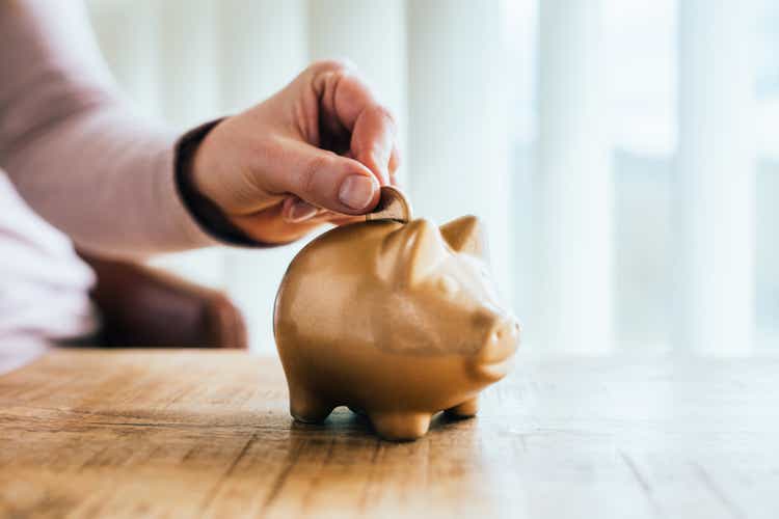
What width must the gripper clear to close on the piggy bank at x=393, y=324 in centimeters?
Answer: Close to 10.4 centimeters.
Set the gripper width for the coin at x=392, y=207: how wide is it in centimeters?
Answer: I'd say 2.3 centimeters.
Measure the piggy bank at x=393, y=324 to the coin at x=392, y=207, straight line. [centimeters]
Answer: They're about 7.7 centimeters apart.
